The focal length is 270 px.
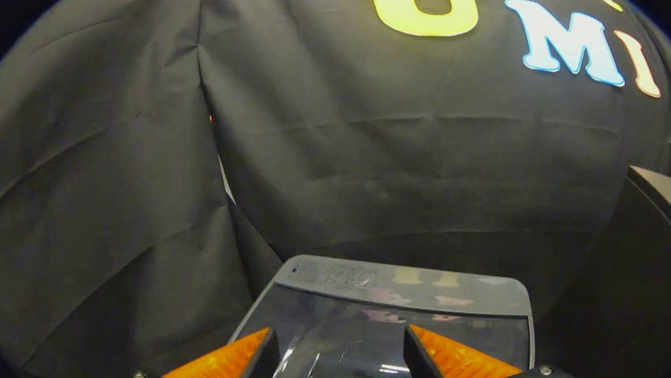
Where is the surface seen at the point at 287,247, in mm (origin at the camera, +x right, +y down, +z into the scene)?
(-139, 191, 742)

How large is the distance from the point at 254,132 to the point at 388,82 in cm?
33.3

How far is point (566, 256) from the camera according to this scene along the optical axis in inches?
21.80

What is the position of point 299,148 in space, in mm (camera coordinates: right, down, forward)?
(-86, -112, 624)

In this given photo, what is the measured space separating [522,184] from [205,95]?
31.93 inches

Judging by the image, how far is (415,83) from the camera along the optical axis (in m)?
0.54

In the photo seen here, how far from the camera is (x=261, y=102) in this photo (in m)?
0.57

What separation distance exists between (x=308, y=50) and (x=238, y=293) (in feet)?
2.51

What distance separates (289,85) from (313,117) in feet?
0.35

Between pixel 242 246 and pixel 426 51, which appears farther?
pixel 242 246

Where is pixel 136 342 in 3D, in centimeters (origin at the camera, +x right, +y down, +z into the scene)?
(-52.5, 42.1, 42.6)

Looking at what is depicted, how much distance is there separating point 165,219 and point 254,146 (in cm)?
29.4

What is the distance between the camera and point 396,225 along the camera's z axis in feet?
2.20

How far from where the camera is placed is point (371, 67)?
1.788 ft

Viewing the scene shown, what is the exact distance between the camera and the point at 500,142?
1.779ft

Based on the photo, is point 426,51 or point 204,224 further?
point 204,224

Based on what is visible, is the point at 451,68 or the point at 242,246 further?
the point at 242,246

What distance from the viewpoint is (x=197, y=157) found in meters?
0.59

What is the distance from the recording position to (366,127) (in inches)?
23.54

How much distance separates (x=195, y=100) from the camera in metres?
0.54

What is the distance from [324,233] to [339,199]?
0.12m
